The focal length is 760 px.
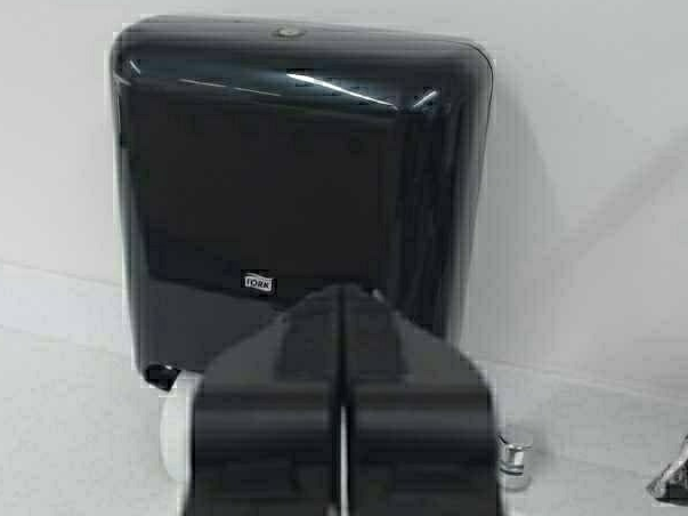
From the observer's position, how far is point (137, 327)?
0.697 m

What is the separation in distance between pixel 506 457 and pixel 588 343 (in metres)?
0.139

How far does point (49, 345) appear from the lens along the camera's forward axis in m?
0.950

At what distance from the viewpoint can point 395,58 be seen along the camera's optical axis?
56.5 centimetres

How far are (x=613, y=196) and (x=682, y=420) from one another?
0.792 ft

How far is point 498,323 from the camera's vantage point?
761 millimetres

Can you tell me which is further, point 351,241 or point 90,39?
point 90,39

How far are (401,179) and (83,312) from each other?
535mm

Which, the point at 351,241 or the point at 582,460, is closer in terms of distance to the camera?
the point at 351,241

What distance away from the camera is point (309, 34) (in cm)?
62.2

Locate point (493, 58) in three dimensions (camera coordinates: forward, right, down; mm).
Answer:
(668, 131, -174)

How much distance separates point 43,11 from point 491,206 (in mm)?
494

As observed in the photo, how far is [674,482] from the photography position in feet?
1.701

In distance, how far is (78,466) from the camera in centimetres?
75.4

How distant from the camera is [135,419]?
2.695ft

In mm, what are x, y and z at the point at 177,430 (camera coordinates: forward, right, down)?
(690, -152, 158)

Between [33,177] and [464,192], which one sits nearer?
[464,192]

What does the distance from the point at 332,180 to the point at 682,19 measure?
1.020 ft

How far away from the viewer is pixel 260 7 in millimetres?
713

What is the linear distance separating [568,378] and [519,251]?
14.5cm

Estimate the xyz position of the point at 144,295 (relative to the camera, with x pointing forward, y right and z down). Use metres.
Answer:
(0.675, -0.177, 0.033)
